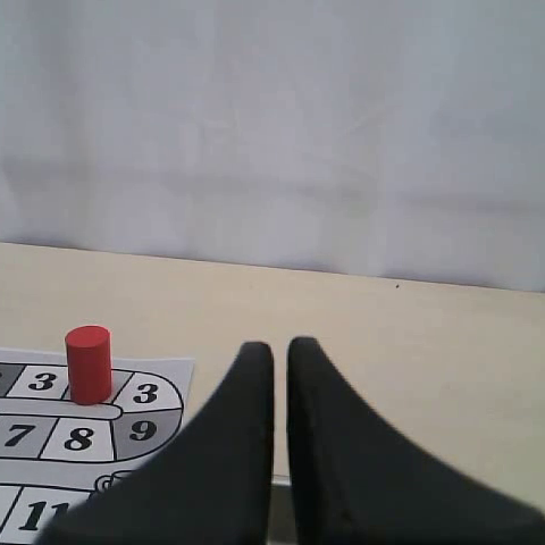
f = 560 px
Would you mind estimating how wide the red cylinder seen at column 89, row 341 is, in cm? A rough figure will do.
approximately 3 centimetres

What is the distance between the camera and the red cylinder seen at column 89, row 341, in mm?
approximately 445 millimetres

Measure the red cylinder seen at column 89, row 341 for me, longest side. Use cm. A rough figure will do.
approximately 6 centimetres

